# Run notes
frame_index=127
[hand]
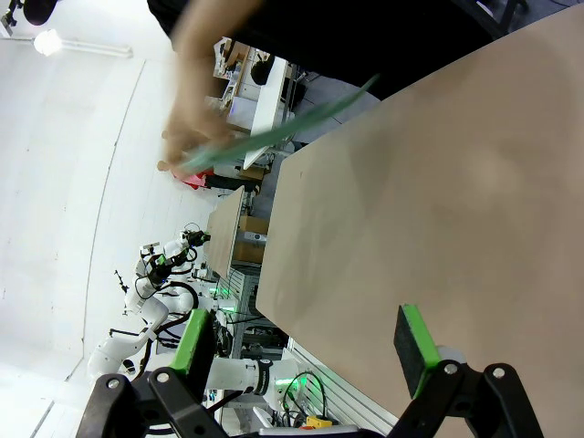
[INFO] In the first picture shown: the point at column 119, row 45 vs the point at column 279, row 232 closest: The point at column 279, row 232
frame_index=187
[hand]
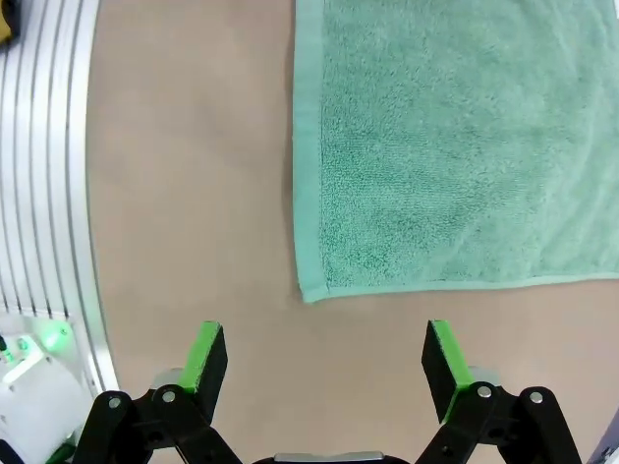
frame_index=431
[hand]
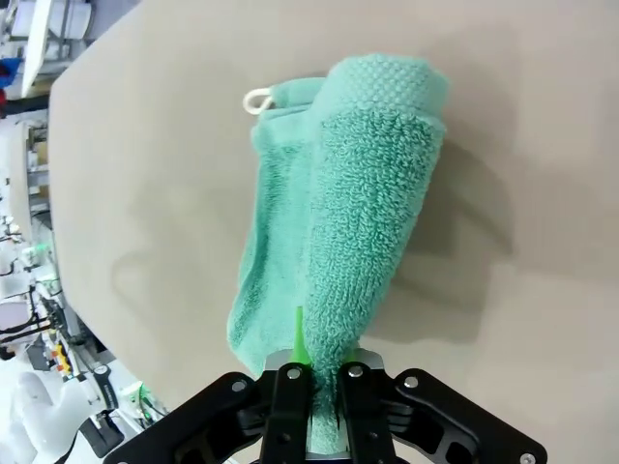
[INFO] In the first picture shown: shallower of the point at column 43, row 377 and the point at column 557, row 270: The point at column 557, row 270
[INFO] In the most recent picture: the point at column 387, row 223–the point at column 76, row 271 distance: 79.1 centimetres
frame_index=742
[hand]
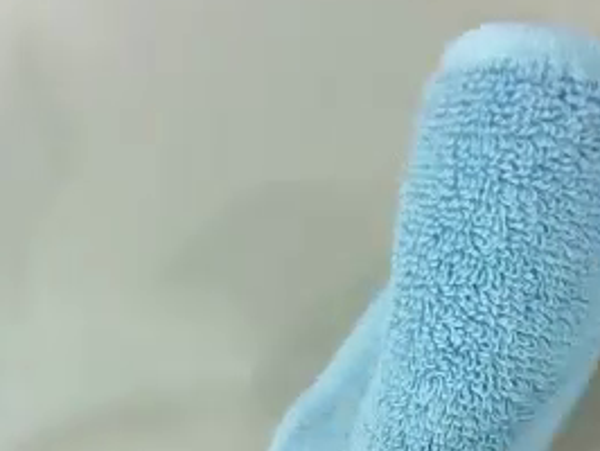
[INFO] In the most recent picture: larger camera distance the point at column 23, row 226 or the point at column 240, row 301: The point at column 23, row 226
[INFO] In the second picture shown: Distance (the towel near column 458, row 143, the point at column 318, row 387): 20.1 centimetres
